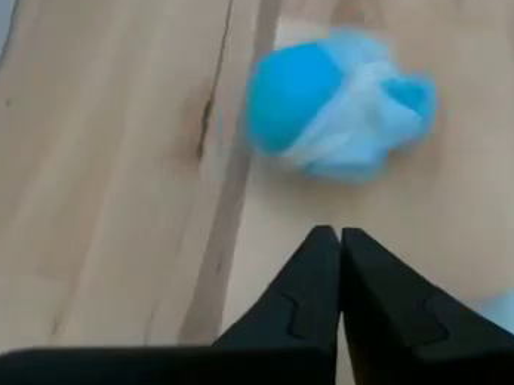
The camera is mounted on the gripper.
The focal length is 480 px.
Own-frame vertical fingertip shift toward the blue wad at (332,107):
up
